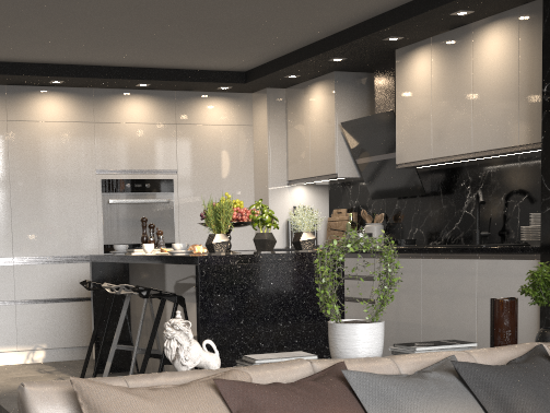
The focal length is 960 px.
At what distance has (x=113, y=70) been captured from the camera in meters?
7.80

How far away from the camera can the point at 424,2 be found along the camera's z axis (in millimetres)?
5997

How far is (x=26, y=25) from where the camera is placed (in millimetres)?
6277

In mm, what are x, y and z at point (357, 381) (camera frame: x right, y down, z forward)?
(259, 553, 3007)

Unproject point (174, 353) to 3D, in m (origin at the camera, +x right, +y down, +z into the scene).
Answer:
(-0.35, 0.52, 3.32)

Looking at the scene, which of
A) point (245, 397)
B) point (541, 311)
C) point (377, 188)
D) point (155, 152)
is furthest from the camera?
point (155, 152)

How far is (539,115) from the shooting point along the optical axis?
18.9ft

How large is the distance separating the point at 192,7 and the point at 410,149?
1887mm

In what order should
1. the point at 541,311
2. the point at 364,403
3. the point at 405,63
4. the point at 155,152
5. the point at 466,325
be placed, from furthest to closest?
the point at 155,152 > the point at 405,63 > the point at 466,325 > the point at 541,311 > the point at 364,403

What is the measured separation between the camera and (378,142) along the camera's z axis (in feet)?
24.5

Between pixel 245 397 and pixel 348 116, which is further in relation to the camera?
pixel 348 116

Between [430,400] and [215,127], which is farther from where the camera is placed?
[215,127]

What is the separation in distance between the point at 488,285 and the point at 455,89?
54.3 inches

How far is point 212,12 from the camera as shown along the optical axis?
6170mm

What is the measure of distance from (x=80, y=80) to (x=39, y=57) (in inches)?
21.0

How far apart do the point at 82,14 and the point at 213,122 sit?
272 cm

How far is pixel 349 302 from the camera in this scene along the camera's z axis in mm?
7282

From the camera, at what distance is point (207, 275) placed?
204 inches

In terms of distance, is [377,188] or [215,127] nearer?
[377,188]

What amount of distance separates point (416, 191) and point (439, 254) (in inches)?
44.7

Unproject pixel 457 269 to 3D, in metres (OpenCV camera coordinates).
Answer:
(1.14, 0.40, 6.11)

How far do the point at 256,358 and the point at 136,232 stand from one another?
4.96 m

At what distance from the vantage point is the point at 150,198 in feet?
27.4
